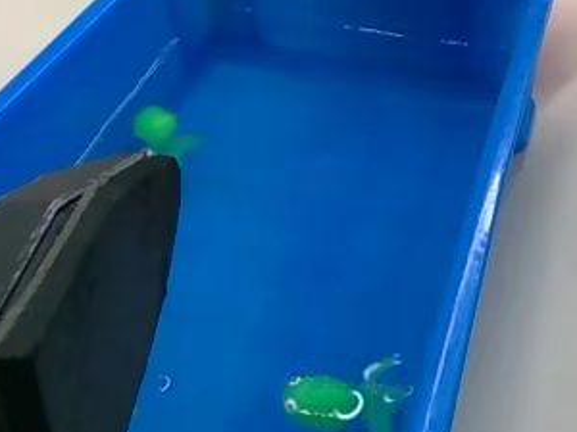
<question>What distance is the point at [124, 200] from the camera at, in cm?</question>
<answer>around 8.0 centimetres</answer>
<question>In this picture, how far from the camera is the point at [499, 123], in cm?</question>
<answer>around 22.4 centimetres</answer>
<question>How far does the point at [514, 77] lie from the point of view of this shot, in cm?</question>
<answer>around 24.5 centimetres</answer>
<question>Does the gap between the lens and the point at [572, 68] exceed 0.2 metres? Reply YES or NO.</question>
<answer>YES</answer>
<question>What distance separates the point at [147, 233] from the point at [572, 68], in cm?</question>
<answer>around 32.6 centimetres</answer>
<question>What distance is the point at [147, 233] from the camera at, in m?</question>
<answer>around 0.088 metres</answer>
